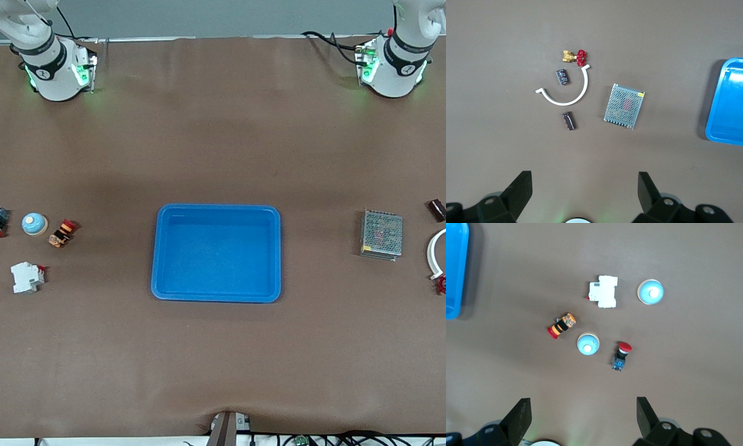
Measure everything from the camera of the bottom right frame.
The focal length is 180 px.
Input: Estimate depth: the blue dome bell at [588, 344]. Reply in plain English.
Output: It's 48cm away.
